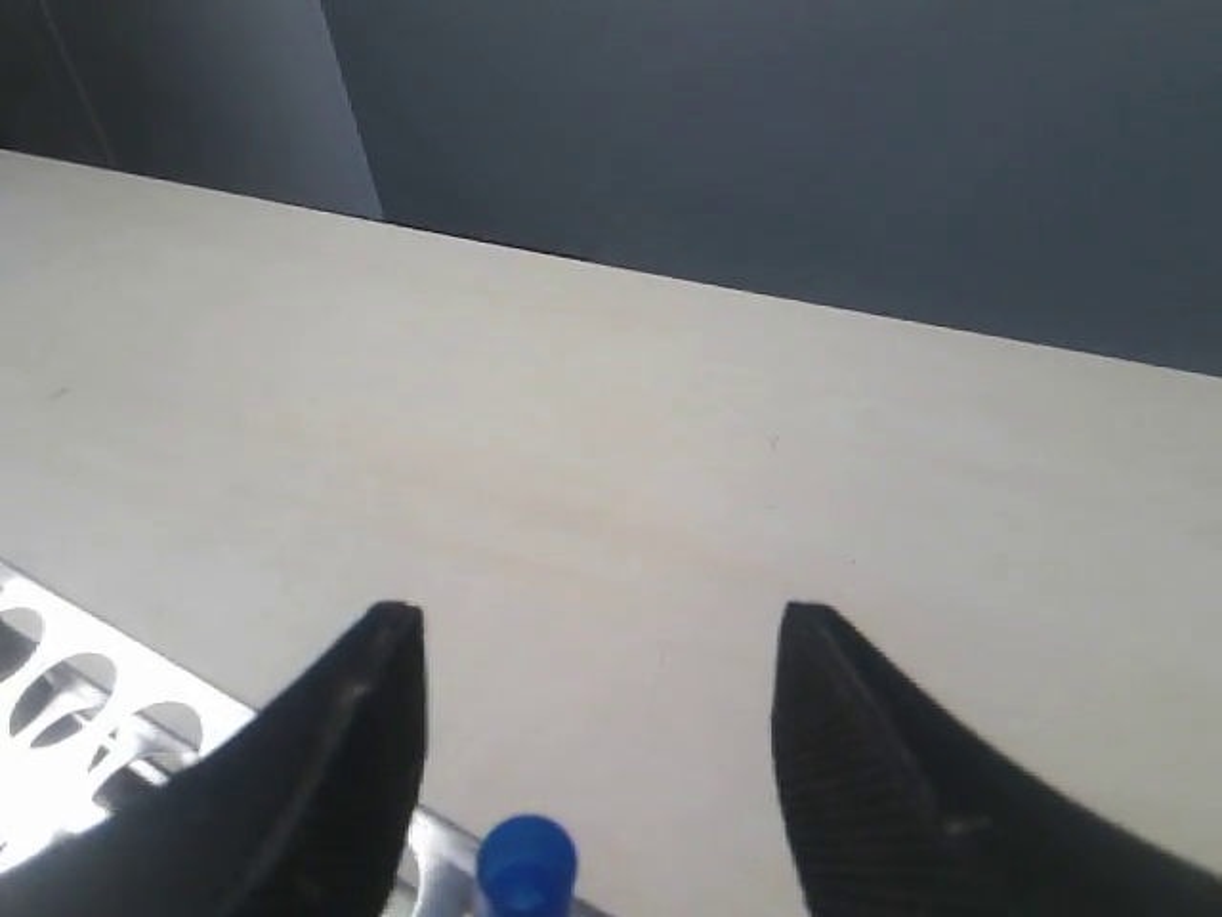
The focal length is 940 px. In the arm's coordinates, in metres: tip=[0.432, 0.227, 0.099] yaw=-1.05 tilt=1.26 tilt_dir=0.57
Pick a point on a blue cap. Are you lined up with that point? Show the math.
Blue cap: at (527, 858)
Spot straight below the gripper: below the image
Offset right in the image ≈ -0.008 m
Offset up in the image ≈ -0.023 m (measured parallel to the ground, though from here the point appears above the landing spot)
Image right, in the arm's axes = (cos(yaw), sin(yaw)) = (cos(-1.05), sin(-1.05)) = (0.498, -0.867)
Image up, in the arm's axes = (-sin(yaw), cos(yaw)) = (0.867, 0.498)
Move = offset right × image right + offset up × image up = -0.008 × (0.498, -0.867) + (-0.023) × (0.867, 0.498) = (-0.024, -0.005) m
New position = tip + move = (0.432, 0.227) + (-0.024, -0.005) = (0.408, 0.222) m
Distance to move = √((-0.024)² + (-0.005)²) = 0.025 m
Lined up (within 0.02 m)? 0.025 ≥ 0.02, so no
